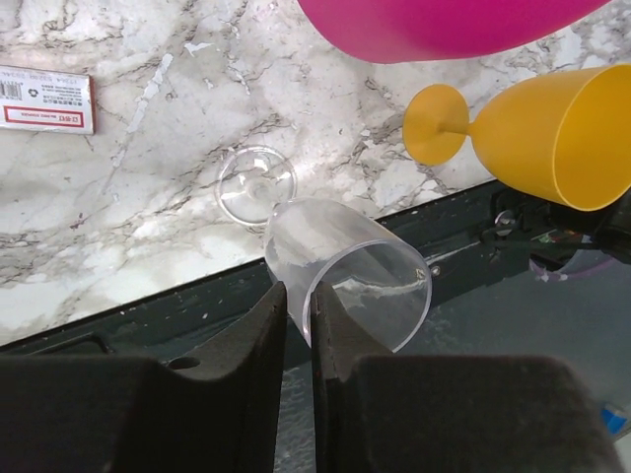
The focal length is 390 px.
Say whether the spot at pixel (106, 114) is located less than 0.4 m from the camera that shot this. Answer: Yes
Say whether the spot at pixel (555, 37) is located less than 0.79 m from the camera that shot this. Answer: Yes
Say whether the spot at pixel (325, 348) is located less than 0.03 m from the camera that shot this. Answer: No
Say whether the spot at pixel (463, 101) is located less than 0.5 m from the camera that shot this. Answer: Yes
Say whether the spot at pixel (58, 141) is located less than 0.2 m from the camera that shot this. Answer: No
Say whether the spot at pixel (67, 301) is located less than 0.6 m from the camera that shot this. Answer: Yes
